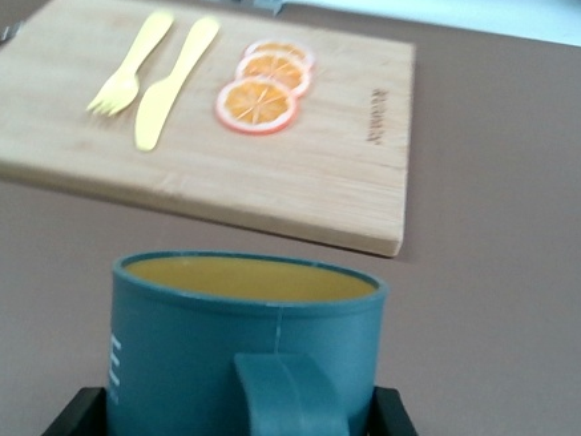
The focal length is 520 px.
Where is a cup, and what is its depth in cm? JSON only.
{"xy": [243, 356], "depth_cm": 11.1}
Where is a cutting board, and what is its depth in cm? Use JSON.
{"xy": [323, 181], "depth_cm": 32.3}
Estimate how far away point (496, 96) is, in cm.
43.2
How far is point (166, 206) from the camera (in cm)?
31.4
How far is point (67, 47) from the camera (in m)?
0.41
